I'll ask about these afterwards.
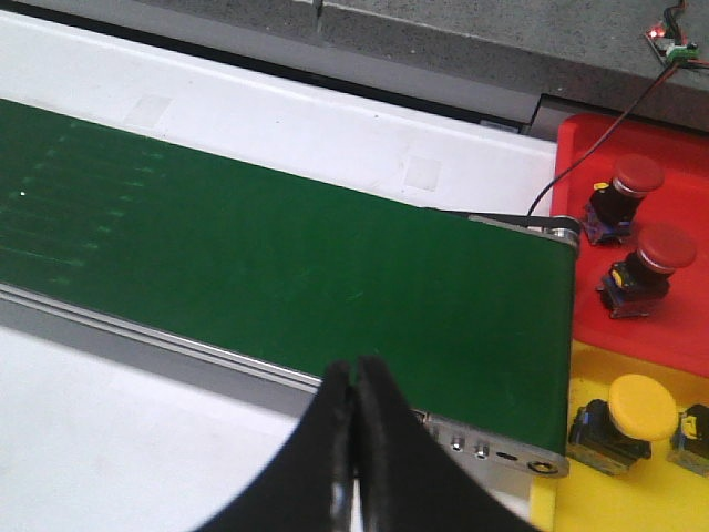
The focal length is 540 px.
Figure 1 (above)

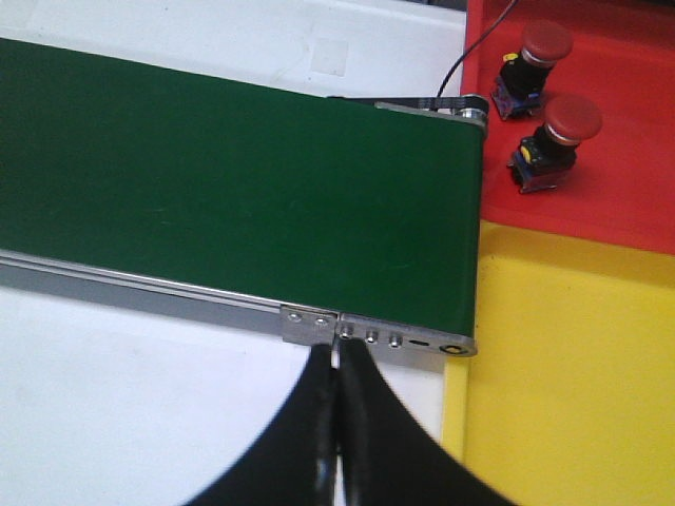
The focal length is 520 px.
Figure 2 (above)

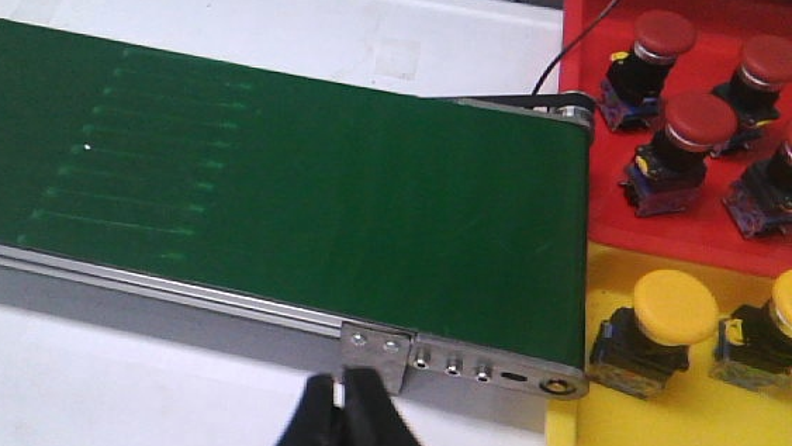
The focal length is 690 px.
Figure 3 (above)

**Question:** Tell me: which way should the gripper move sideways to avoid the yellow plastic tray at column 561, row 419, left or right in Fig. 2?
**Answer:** left

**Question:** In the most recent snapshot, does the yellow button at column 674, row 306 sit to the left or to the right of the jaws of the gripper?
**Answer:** right

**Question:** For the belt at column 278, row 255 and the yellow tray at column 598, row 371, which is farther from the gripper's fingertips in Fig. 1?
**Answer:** yellow tray

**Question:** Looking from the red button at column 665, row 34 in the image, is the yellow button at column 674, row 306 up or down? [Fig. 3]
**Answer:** down

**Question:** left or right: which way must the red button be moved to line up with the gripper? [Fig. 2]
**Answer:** left

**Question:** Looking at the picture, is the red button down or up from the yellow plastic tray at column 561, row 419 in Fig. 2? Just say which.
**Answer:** up

